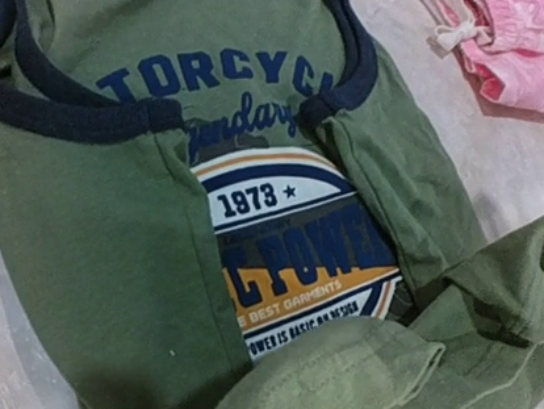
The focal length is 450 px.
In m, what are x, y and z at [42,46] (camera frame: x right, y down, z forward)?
(-0.118, -0.085, 0.203)

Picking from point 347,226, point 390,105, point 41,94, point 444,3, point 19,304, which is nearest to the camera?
point 19,304

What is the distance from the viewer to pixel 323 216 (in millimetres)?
250

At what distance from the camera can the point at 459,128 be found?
1.085 feet

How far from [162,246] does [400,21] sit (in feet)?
0.92

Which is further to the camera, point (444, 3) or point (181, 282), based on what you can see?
point (444, 3)

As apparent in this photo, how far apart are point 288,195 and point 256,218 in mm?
25

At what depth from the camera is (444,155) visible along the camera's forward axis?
29.6 cm

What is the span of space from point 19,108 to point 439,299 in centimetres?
23.2

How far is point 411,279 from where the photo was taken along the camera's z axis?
0.26 m

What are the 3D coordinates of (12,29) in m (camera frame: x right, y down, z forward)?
(-0.141, -0.099, 0.206)

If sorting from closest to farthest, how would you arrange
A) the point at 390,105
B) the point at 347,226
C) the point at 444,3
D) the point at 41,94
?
the point at 41,94
the point at 347,226
the point at 390,105
the point at 444,3

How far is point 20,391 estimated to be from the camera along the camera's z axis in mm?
162

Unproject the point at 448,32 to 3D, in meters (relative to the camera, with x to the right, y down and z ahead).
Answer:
(0.151, -0.146, 0.341)

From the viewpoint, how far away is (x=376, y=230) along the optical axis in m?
0.26

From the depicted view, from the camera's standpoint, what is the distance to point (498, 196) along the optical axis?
0.33 meters

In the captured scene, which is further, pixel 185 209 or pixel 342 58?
pixel 342 58

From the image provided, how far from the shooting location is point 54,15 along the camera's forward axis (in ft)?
0.67

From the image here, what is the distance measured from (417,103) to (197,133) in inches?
6.85

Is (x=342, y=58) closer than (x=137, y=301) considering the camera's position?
No

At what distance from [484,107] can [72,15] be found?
32.6 cm

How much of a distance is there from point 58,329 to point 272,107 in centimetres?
16.2

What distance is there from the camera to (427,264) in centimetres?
25.5
